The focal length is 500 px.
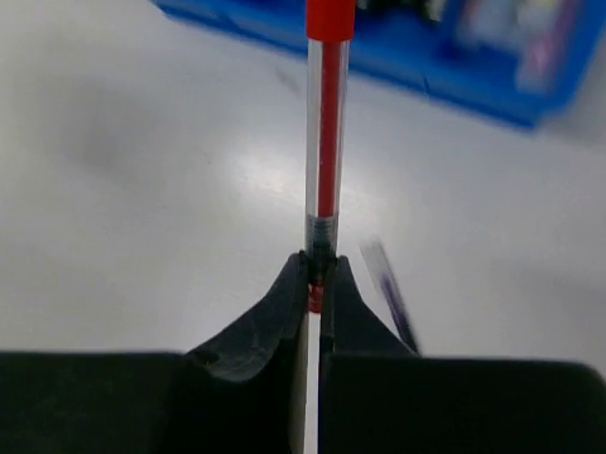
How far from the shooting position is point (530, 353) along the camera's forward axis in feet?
1.153

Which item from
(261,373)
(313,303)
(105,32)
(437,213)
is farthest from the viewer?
(105,32)

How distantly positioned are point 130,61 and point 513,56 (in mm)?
322

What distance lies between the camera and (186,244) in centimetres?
43.1

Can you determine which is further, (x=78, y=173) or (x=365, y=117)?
(x=78, y=173)

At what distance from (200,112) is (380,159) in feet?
0.527

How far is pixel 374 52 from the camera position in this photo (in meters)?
0.314

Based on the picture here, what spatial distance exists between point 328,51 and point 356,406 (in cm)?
8.3

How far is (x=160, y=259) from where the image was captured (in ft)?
1.437

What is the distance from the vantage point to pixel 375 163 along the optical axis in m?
0.381

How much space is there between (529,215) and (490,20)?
0.466 ft

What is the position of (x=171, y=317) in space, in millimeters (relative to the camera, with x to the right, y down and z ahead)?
(-112, 77, 436)

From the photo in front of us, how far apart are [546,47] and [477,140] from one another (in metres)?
0.079

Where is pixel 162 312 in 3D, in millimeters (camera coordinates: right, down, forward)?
(-120, 73, 439)

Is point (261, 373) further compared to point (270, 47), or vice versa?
point (270, 47)

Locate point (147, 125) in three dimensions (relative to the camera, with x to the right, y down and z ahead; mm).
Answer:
(-136, -89, 440)

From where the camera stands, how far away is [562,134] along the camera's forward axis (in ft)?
1.119

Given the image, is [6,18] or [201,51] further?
[6,18]

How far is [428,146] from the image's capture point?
1.211ft

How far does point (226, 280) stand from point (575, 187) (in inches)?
11.01

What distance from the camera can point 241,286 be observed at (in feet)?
1.367

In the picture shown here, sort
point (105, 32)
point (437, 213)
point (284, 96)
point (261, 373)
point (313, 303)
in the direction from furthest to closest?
point (105, 32), point (284, 96), point (437, 213), point (313, 303), point (261, 373)

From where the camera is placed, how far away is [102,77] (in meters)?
0.452
